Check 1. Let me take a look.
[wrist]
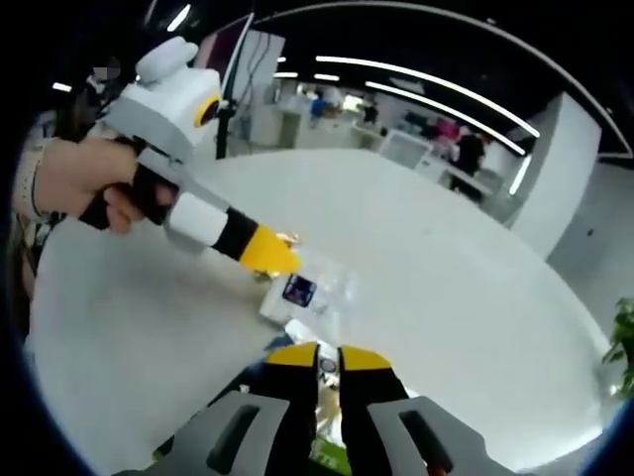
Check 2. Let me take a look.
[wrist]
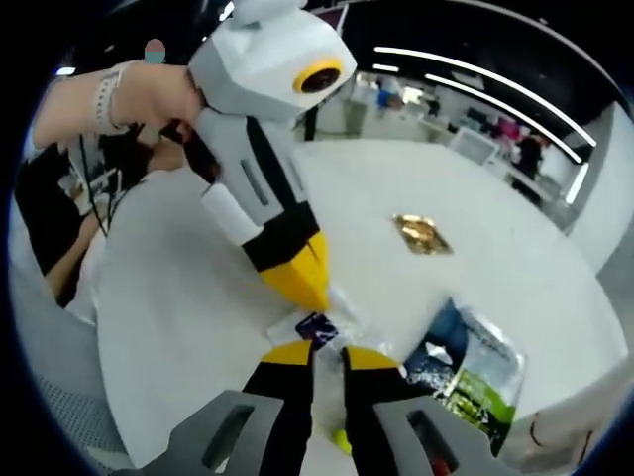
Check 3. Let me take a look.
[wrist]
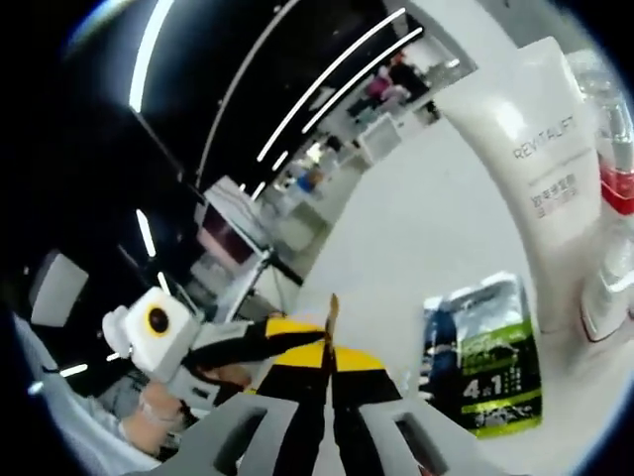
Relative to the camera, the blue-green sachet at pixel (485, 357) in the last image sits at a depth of one hundred twenty-four millimetres.
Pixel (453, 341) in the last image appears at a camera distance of one hundred sixty-four millimetres.
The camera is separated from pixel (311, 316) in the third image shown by four hundred thirty-two millimetres.
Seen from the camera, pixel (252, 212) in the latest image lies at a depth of four thousand ninety-nine millimetres.
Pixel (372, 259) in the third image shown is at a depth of four hundred seven millimetres.
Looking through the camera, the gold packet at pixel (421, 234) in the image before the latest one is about two hundred thirty-one millimetres away.
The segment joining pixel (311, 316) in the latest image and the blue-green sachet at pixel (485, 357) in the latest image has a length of three hundred fifty-six millimetres.
